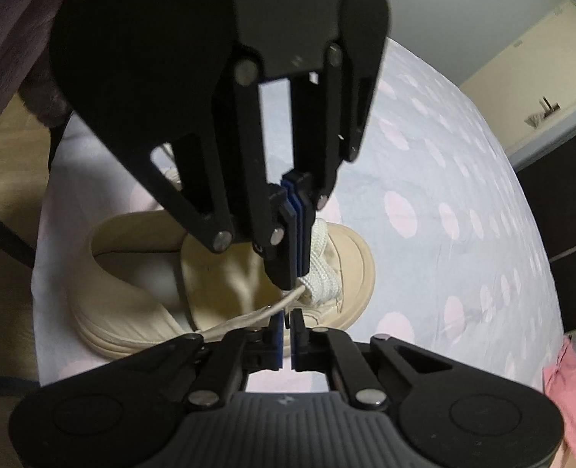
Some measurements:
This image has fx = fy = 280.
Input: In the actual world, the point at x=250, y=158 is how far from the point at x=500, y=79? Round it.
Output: Approximately 293 centimeters.
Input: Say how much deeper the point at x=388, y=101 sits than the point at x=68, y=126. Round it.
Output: by 33 centimeters
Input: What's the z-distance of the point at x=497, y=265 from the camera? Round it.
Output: 54 centimeters or so.
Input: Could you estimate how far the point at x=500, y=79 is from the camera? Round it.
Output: 176 centimeters or so.
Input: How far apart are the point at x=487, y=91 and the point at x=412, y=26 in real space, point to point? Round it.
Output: They're about 100 centimeters apart.
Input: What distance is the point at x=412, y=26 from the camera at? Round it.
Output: Its depth is about 155 centimeters.
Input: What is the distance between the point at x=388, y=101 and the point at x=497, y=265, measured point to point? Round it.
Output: The distance is about 45 centimeters.
